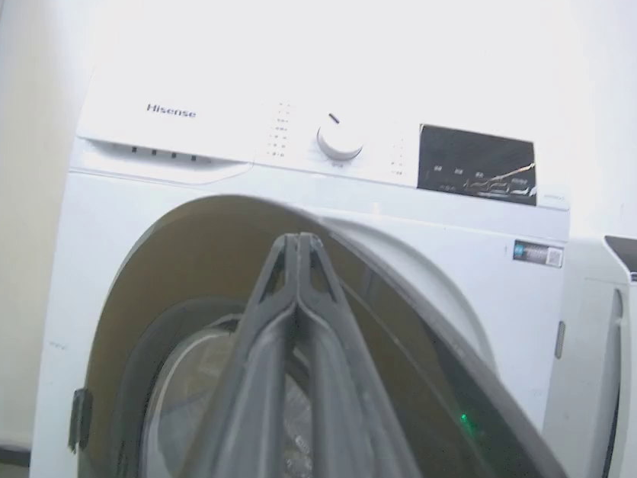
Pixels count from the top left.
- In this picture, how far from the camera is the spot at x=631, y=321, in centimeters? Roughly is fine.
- Around 66 cm
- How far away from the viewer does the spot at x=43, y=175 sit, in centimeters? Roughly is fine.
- Around 84 cm
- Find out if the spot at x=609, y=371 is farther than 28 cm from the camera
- Yes
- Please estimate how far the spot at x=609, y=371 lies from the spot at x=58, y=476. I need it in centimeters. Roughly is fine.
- Around 88 cm
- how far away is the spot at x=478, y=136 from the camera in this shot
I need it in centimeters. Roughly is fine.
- Around 47 cm
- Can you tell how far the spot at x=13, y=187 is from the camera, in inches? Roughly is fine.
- Around 33 in
